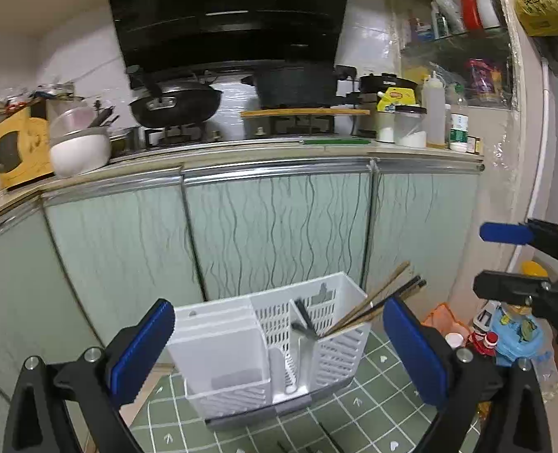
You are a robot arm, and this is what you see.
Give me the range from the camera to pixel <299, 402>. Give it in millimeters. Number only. 293
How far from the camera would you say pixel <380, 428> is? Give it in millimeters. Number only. 262
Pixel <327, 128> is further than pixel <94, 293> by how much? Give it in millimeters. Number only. 243
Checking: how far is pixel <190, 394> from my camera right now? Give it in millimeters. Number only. 240
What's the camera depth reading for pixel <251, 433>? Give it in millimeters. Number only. 271
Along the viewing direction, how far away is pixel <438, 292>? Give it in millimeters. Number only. 786
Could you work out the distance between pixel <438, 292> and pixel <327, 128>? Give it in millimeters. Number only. 732
